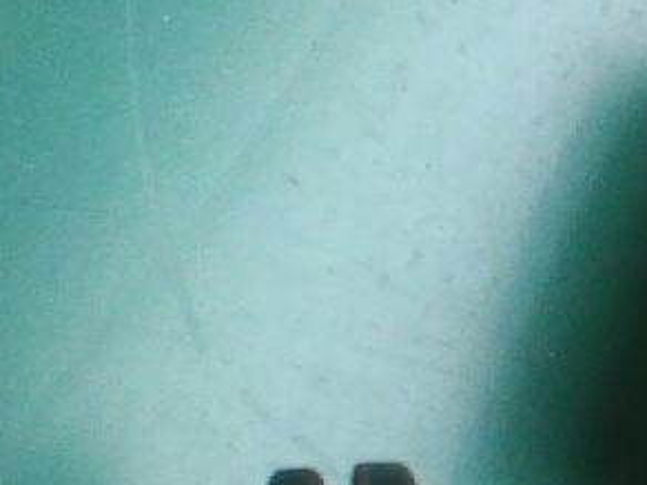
[request] What distance is point (555, 242) from the camera at in cm? Use a full sentence.
[reply] The range from the camera to point (555, 242) is 28 centimeters.
[request] Point (399, 439) is how far from the camera in cm? Use a full sentence.
[reply] The range from the camera to point (399, 439) is 25 centimeters.
[request] What's the distance from my viewpoint to point (457, 207) in cm? Use a full sentence.
[reply] The distance between the lens and point (457, 207) is 27 centimeters.
